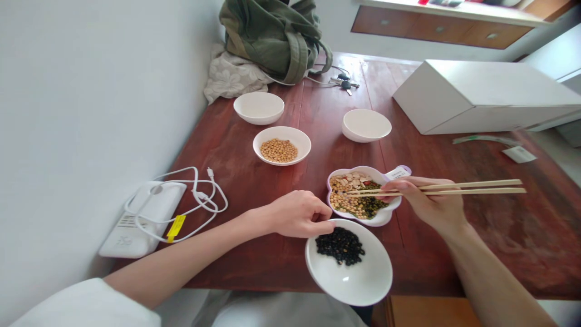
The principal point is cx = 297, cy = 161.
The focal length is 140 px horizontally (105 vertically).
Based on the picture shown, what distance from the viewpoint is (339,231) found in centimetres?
25.1

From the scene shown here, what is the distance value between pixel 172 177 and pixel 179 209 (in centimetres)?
9.1

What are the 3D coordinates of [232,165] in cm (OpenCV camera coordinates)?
(-14.6, 1.3, 32.1)

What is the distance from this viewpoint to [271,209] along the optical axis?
0.783ft

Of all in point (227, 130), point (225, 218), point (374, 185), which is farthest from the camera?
point (227, 130)

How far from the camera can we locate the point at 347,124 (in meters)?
0.336

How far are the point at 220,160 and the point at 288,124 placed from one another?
0.698 feet

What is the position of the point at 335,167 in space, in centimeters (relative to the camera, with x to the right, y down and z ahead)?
(8.9, 2.0, 34.0)

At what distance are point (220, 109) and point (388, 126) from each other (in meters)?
0.447

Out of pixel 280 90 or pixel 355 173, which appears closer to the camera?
pixel 355 173

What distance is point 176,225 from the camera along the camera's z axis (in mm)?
235

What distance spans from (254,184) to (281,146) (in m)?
0.127

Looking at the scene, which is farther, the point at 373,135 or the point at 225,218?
the point at 373,135

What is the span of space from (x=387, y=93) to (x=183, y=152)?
26.43 inches

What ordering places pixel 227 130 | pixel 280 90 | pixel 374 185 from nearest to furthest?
pixel 374 185, pixel 227 130, pixel 280 90

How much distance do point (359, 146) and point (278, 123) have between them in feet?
0.752

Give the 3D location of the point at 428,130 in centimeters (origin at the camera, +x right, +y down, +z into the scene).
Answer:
(35.6, -10.8, 39.2)

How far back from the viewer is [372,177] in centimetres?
31.3

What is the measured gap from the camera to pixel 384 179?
294 mm

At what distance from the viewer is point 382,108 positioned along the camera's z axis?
460 millimetres

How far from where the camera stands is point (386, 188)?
233 mm

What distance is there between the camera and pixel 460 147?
40.9 centimetres
